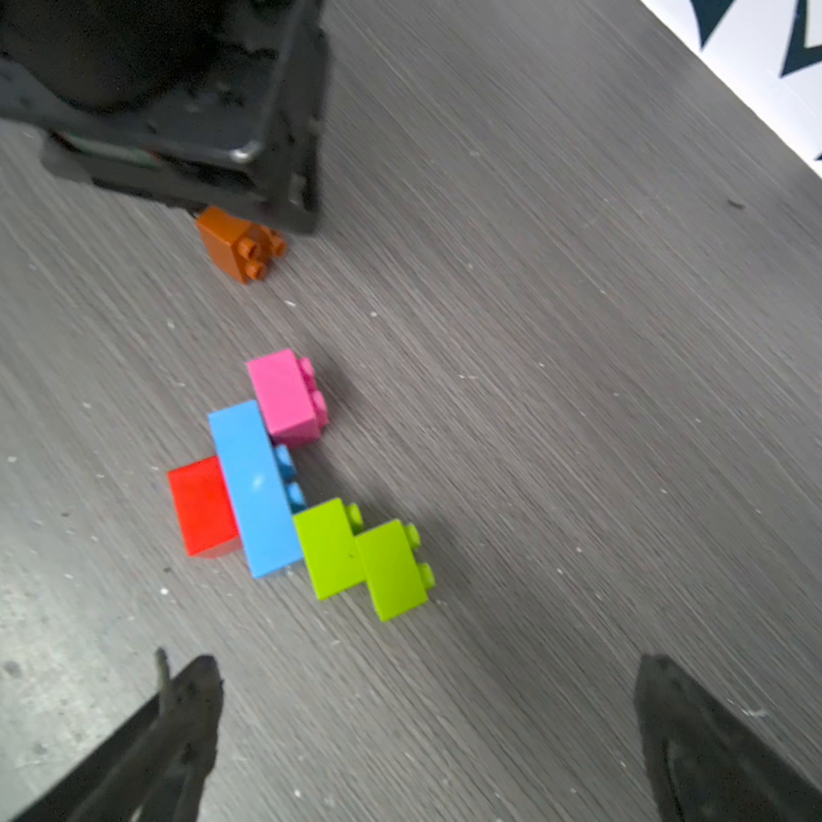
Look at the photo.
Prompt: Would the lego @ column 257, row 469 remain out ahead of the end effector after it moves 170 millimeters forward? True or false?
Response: false

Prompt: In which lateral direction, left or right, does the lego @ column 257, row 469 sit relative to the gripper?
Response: left

